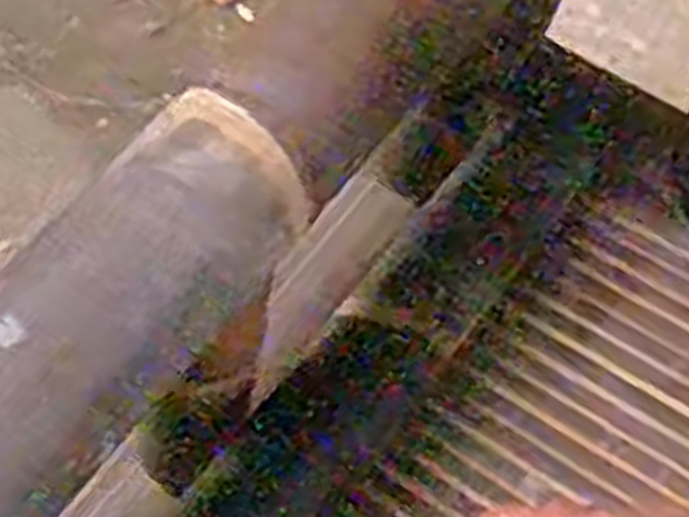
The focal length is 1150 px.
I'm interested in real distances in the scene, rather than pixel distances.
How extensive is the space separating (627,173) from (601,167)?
12 millimetres

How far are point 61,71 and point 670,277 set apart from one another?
2.267ft

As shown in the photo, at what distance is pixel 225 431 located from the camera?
49.6 centimetres

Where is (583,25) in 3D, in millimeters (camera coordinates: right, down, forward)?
(224, -219, 1139)

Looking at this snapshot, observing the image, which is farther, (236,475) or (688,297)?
(688,297)

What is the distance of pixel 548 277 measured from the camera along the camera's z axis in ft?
1.81

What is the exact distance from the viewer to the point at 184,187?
0.38m

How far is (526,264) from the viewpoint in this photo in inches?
21.52

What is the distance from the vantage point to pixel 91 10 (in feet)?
3.58

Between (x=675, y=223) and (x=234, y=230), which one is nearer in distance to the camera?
(x=234, y=230)

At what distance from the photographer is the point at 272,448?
50.5cm

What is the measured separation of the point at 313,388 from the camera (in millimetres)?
518

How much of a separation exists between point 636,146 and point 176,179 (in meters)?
0.26

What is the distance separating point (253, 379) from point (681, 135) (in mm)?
230

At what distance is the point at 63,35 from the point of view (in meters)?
1.09

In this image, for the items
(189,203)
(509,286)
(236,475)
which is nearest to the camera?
(189,203)

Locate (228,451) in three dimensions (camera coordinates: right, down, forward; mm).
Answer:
(-50, 84, 493)

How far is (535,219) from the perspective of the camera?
0.55m

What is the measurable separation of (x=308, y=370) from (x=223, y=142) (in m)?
0.15

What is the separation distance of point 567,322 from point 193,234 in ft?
0.78

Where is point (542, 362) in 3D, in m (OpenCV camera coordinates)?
(0.093, 0.049, 0.553)

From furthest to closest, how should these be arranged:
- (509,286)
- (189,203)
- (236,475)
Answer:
(509,286), (236,475), (189,203)
